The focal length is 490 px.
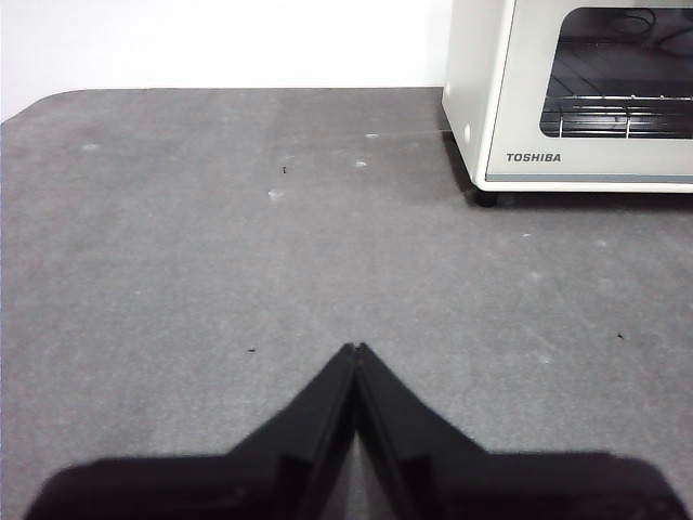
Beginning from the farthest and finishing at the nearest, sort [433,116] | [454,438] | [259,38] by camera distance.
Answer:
[259,38] → [433,116] → [454,438]

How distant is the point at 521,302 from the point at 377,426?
9.83 inches

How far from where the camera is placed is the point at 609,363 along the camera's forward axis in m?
0.275

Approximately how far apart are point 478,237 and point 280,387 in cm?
19.9

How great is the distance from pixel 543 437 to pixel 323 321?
0.136m

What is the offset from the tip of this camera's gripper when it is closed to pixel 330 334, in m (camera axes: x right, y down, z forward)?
(-0.015, 0.014, 0.168)

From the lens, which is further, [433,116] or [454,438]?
[433,116]

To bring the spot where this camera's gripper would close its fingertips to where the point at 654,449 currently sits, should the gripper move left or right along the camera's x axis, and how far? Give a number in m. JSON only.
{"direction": "right", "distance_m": 0.140}

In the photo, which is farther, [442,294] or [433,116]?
[433,116]

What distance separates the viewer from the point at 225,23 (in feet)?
2.141

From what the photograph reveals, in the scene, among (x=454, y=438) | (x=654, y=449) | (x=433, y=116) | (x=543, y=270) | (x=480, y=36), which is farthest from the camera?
(x=433, y=116)

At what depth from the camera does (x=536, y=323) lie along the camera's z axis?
301 millimetres

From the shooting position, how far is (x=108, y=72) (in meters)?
0.682

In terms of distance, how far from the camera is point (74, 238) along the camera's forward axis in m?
0.372

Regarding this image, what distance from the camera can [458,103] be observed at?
456 mm

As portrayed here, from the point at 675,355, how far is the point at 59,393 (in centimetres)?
33.4

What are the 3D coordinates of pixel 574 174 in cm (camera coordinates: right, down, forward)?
(17.1, -6.7, 38.4)

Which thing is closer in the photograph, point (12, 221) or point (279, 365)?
point (279, 365)

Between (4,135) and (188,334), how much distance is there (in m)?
0.421

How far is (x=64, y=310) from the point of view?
0.306m

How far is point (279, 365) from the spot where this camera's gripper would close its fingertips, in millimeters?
156

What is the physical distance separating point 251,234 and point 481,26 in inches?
9.32

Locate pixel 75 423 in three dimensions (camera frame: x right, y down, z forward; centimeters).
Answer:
(-13.6, 7.9, 24.0)

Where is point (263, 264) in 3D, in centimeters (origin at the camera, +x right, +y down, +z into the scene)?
(-6.4, 0.3, 34.7)

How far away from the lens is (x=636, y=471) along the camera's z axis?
54mm

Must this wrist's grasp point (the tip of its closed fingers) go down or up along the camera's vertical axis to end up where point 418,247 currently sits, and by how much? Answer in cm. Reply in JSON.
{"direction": "up", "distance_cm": 4.0}

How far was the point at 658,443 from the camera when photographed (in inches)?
9.19
